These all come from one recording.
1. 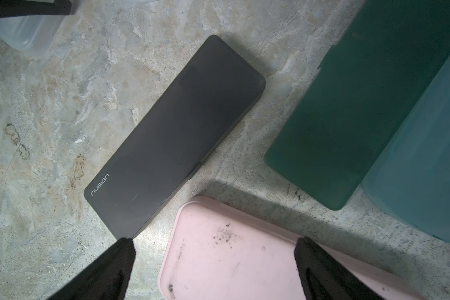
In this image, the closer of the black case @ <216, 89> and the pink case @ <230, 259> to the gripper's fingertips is the pink case.
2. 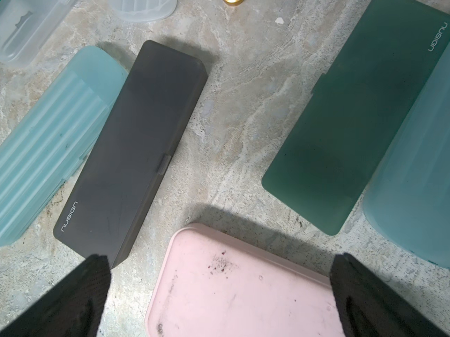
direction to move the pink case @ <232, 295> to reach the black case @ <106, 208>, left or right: left
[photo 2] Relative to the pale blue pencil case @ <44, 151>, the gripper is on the right.
